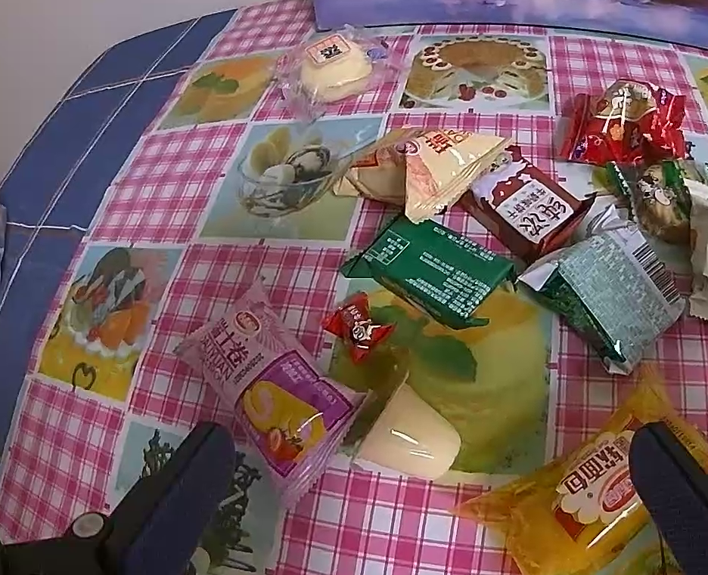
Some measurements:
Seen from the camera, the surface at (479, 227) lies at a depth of 26.6 centimetres.
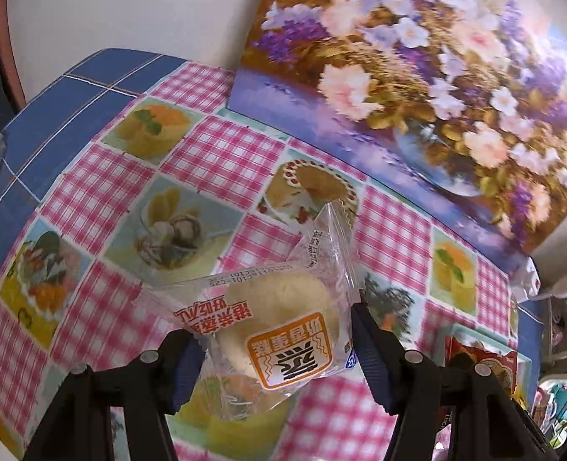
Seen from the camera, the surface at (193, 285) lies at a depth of 9.5 centimetres.
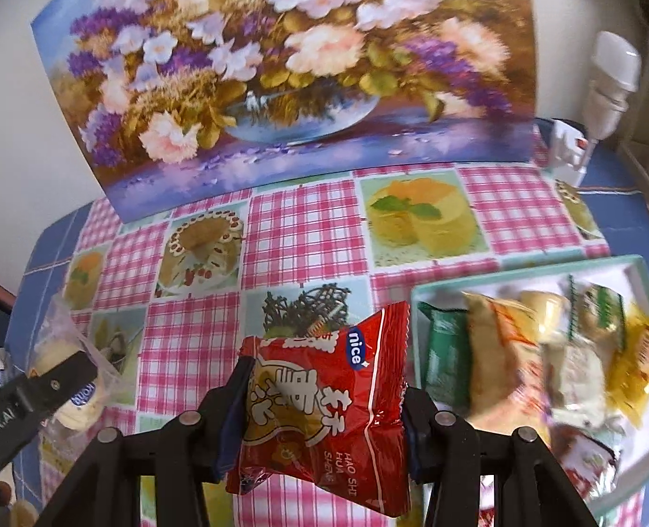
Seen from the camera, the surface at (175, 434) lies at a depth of 6.2 centimetres.
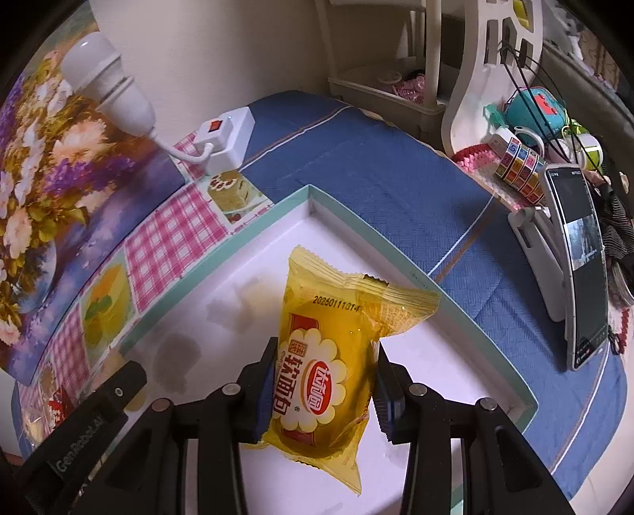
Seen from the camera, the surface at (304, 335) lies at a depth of 9.0 centimetres.
